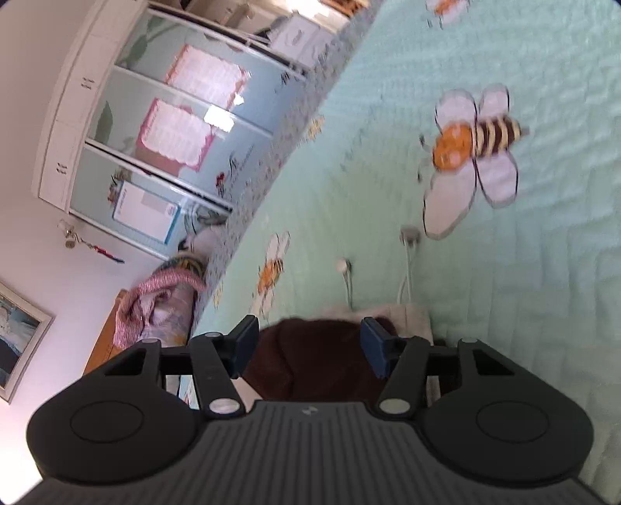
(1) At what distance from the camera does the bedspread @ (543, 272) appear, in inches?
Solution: 4
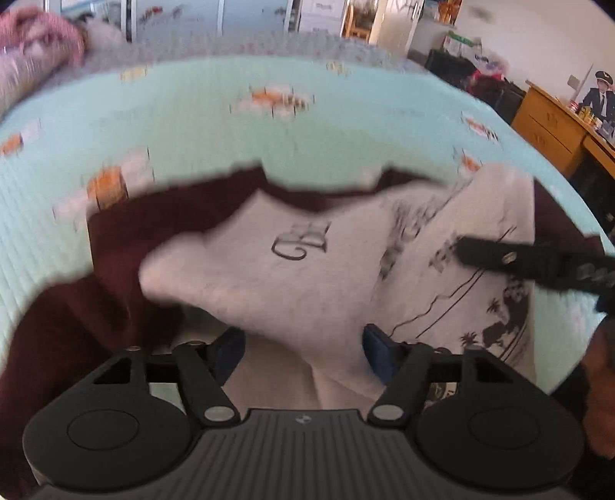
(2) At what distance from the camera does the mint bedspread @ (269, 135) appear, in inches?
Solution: 15
